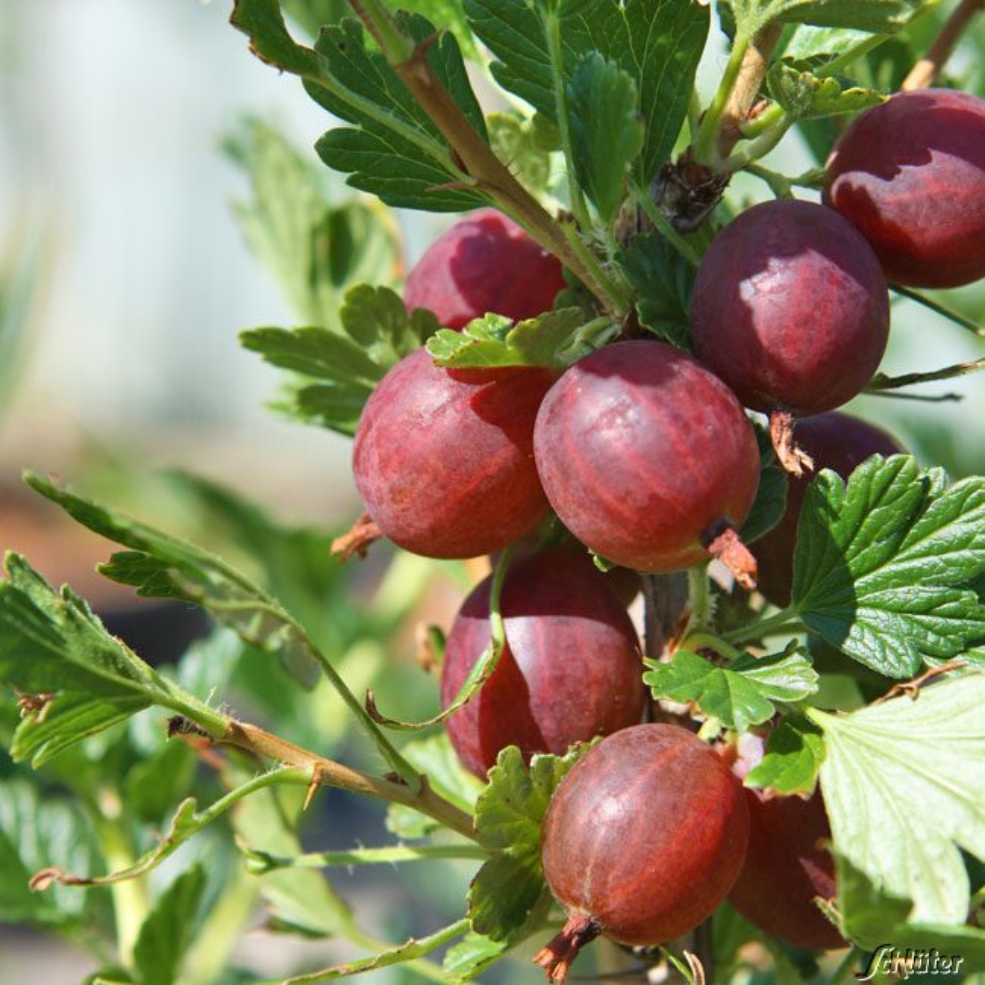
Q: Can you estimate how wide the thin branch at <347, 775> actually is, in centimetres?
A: 0.2 cm
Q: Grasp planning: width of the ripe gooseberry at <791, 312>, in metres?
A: 0.020 m
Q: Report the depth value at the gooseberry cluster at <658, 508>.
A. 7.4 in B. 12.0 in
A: A
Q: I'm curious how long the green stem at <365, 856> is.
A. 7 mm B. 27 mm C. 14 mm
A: B
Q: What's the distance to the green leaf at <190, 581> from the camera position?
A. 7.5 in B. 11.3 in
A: A
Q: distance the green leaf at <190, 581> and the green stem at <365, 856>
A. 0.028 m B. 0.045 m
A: B
